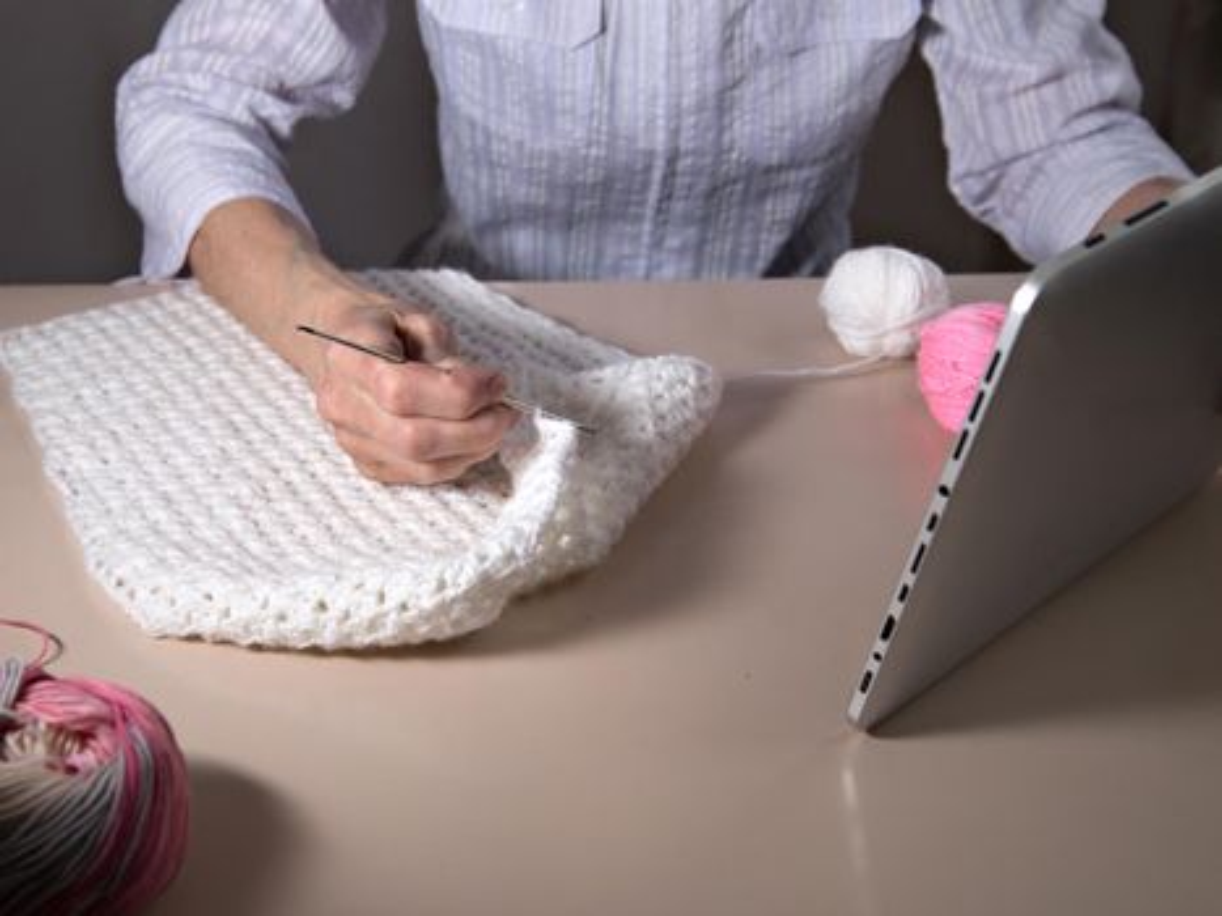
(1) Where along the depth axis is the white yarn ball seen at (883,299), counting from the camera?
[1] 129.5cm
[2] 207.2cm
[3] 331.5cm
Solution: 1
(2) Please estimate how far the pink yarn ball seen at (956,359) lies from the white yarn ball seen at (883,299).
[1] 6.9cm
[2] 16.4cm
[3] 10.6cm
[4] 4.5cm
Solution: 1
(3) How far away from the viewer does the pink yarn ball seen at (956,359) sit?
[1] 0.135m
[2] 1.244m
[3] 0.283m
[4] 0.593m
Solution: 2
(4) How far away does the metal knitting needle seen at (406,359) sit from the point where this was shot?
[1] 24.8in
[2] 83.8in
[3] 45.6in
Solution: 3
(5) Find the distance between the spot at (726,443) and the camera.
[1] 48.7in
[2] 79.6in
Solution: 1
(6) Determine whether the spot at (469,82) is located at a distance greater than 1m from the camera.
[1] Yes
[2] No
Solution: 1
